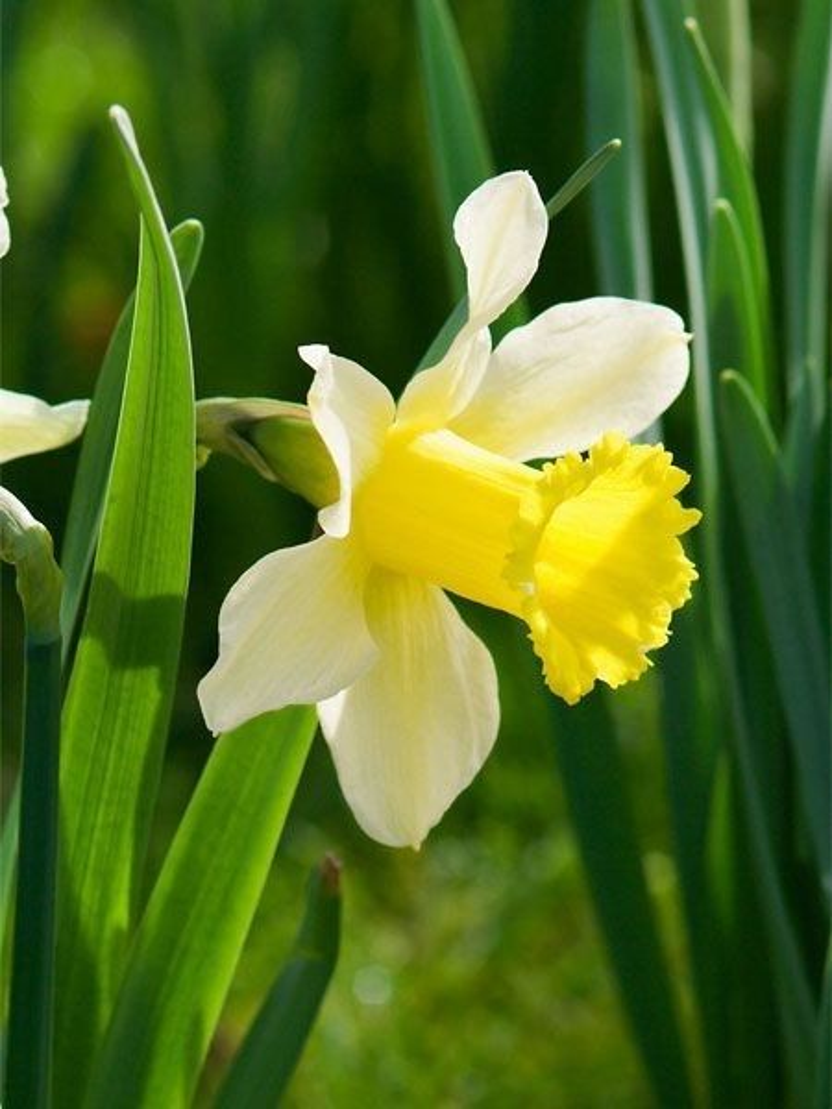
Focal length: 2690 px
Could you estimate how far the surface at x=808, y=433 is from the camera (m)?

I'd estimate 0.452 m.

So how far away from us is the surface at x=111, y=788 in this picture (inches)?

Around 13.9 in.

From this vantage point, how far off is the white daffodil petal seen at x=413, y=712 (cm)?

Its depth is about 34.1 cm.

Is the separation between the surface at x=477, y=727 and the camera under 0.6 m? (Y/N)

Y

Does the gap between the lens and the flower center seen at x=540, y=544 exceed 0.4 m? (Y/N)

N

